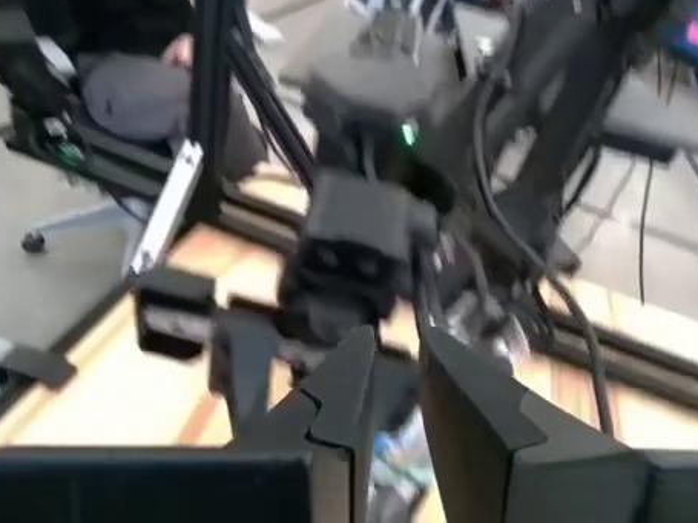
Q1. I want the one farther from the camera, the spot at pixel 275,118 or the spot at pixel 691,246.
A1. The spot at pixel 691,246

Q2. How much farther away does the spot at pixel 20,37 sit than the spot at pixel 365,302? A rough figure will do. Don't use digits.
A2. Thirteen inches

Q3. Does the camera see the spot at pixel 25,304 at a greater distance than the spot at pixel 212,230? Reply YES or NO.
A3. YES

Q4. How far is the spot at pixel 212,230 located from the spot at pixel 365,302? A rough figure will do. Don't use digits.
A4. Seventeen inches

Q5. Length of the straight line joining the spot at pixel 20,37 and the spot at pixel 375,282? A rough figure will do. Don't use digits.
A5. Twenty-two inches

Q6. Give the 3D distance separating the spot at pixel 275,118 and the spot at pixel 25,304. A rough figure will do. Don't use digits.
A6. Fifty-one inches

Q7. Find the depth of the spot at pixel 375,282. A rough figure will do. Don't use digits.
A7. Nine inches

